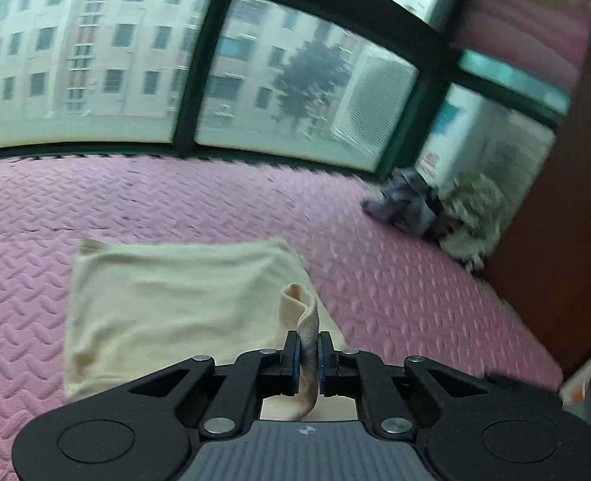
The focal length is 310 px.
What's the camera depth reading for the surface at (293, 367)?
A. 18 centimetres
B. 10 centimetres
B
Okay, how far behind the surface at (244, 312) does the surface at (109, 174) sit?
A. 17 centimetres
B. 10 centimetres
A
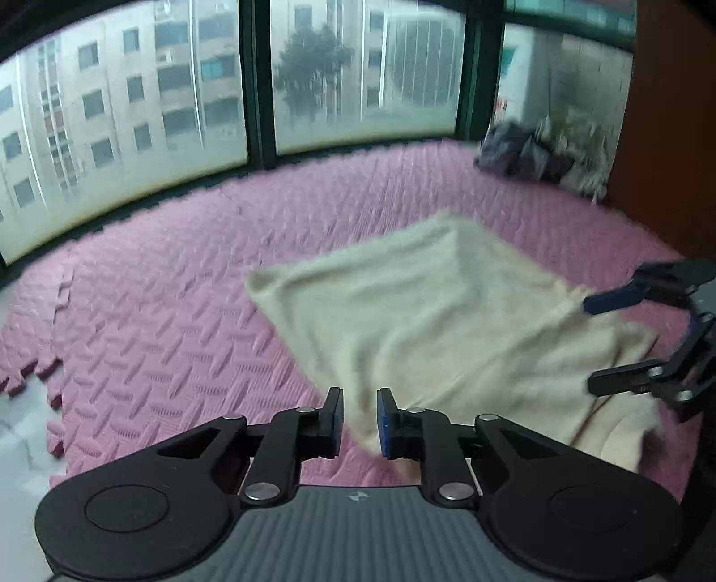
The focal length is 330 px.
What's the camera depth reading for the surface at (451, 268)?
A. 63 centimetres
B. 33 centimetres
B
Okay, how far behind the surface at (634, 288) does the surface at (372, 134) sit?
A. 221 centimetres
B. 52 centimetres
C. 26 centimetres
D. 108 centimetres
B
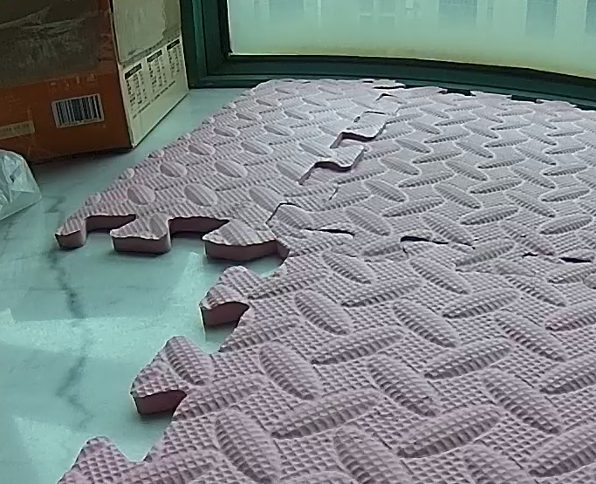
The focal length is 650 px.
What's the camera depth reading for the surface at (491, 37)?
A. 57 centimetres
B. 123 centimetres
A
